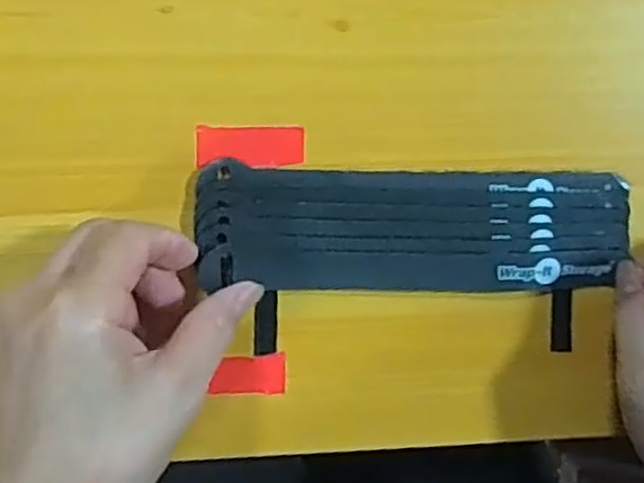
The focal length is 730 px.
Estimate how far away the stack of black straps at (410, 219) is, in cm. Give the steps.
Endpoints: (191, 225), (628, 231)
Physical size: about 20.0 cm
Size in pixels = sqrt((628 - 191)^2 + (231 - 225)^2) = 437 px
Distance = focal length * physical size / size in pixels = 730 * 20.0 / 437 = 33.4 cm
